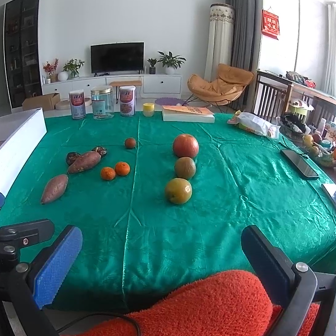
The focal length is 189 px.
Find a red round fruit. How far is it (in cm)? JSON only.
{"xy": [185, 145], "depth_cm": 45.3}
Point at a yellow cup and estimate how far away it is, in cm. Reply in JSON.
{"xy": [148, 110], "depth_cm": 72.2}
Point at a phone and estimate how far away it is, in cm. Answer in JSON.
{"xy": [300, 163], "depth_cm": 47.6}
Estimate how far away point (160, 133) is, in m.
0.605
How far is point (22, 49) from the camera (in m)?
2.067
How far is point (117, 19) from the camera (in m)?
2.176
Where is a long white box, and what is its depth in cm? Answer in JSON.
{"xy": [13, 133], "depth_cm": 38.5}
